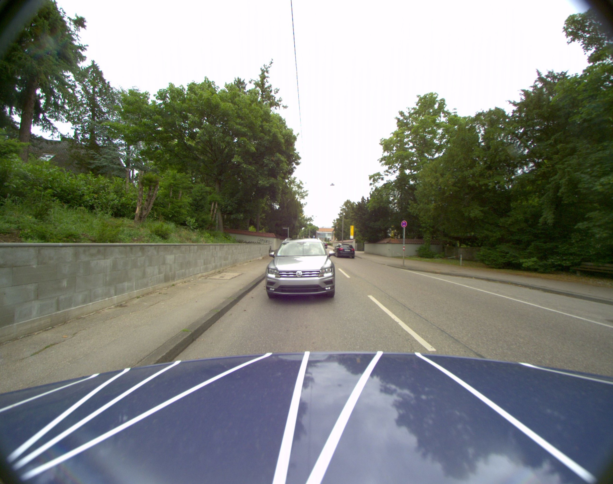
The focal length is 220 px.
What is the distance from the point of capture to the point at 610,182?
6921 mm

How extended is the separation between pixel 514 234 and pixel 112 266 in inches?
729

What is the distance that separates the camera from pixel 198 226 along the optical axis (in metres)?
12.5

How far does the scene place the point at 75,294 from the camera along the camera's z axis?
361 cm

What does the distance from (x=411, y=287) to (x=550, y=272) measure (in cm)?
903

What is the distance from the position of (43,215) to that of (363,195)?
2664cm

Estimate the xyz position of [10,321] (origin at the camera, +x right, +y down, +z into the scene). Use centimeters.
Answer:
(-391, 101, 283)

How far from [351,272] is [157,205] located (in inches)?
400

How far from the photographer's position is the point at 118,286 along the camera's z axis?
445cm

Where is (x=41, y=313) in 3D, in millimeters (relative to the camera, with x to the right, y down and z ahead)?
(-3914, 1018, 3166)

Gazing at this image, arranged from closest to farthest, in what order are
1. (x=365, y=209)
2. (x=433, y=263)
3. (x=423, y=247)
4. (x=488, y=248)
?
(x=488, y=248) → (x=433, y=263) → (x=423, y=247) → (x=365, y=209)

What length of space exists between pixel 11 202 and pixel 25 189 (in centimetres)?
44

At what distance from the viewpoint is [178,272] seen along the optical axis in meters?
6.48

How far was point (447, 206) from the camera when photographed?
14.4 metres

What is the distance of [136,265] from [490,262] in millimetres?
17713

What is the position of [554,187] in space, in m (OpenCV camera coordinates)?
(10.53, -2.41, 9.17)

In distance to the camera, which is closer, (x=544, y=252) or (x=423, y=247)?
(x=544, y=252)

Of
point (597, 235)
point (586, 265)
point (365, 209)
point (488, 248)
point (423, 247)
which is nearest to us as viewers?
point (597, 235)

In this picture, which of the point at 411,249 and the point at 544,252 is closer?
the point at 544,252

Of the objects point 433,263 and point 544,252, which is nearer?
point 544,252

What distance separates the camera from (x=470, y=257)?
1963 centimetres

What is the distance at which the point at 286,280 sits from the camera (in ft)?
17.2

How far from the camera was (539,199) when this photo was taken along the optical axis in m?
11.8
